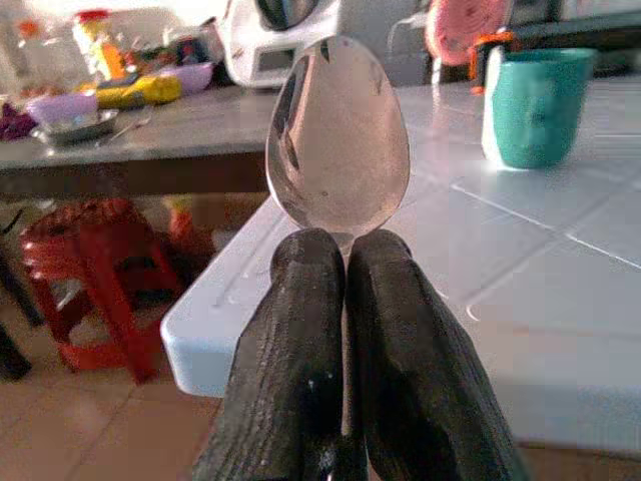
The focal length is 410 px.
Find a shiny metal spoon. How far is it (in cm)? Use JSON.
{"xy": [337, 139], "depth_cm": 11.7}
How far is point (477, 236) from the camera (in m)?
0.263
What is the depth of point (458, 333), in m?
0.065
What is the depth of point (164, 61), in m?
1.140
